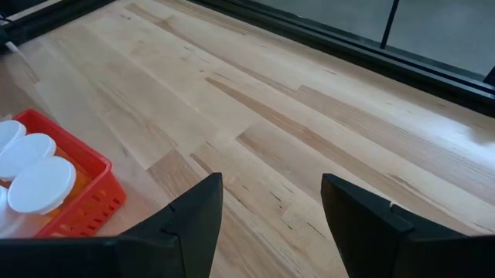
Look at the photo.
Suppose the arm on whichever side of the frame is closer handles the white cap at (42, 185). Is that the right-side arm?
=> No
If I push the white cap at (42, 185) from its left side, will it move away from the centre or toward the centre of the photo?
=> Toward the centre
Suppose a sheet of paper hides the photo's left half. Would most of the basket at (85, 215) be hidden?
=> Yes
